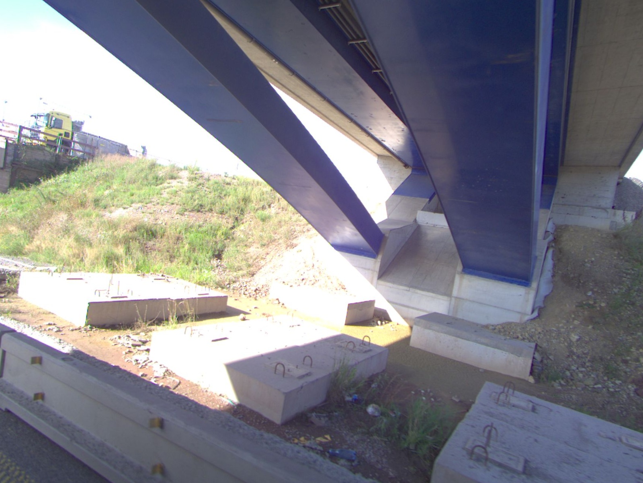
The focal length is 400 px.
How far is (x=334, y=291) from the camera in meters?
14.0

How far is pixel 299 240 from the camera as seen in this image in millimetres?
18121

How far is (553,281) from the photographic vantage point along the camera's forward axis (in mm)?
13384

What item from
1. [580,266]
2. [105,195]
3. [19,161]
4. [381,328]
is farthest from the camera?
[19,161]

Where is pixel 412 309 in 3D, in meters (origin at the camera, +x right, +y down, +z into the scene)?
(3.22, 2.30, 13.95)

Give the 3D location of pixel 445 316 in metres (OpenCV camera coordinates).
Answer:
(3.89, 2.26, 12.37)

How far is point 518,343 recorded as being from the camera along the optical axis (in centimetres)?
1011

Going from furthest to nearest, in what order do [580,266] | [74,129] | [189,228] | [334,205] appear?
1. [74,129]
2. [189,228]
3. [580,266]
4. [334,205]

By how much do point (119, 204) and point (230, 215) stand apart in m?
5.56

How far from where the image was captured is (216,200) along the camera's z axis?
70.2 feet

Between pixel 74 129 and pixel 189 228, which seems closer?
pixel 189 228

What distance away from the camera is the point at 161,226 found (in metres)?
17.9

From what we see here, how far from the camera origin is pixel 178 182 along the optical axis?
22.5 meters

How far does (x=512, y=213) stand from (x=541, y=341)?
14.0ft

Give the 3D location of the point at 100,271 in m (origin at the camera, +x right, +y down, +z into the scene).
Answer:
(-6.93, 0.89, 12.36)

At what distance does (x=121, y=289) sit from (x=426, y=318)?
7976mm

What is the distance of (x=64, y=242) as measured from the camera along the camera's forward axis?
530 inches

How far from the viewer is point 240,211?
21.4 meters

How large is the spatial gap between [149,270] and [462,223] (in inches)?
420

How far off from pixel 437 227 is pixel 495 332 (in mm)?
6875

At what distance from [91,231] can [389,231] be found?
41.9 feet

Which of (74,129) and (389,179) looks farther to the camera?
(74,129)

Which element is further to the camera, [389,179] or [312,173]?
[389,179]
